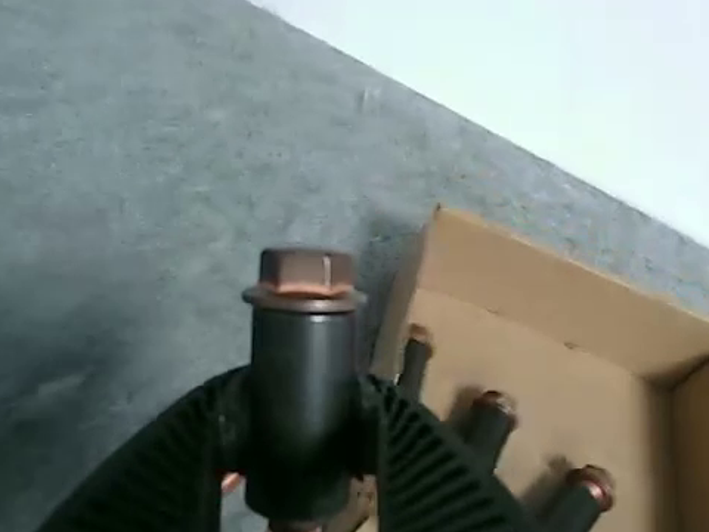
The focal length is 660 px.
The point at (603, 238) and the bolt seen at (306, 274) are 12.9 inches apart.
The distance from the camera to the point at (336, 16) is 16.6 inches.
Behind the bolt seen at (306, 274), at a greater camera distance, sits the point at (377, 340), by 7.1 inches.
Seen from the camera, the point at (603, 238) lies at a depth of 15.8 inches.
